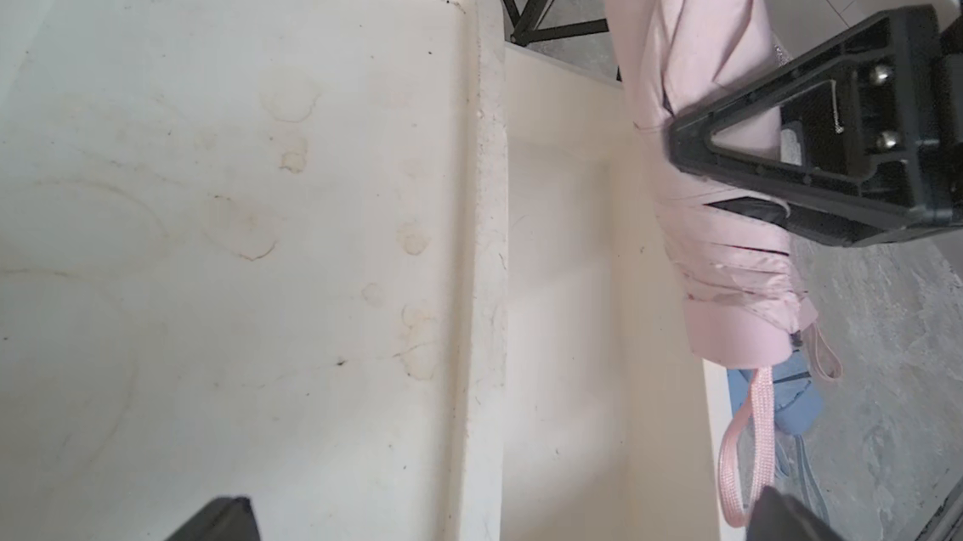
Work out how far left or right the pink fabric at column 686, row 12 is from the claw.
[A] 64 millimeters right
[B] 64 millimeters left
[A]

In the gripper's frame of reference, is the pink fabric at column 686, row 12 up or down from the jaws' axis, and how much?
[A] 49 millimeters down
[B] 49 millimeters up
[B]

Would the hand remain short of the pink fabric at column 686, row 12 following a 200 millimeters forward move along its axis?
[A] No
[B] Yes
[A]

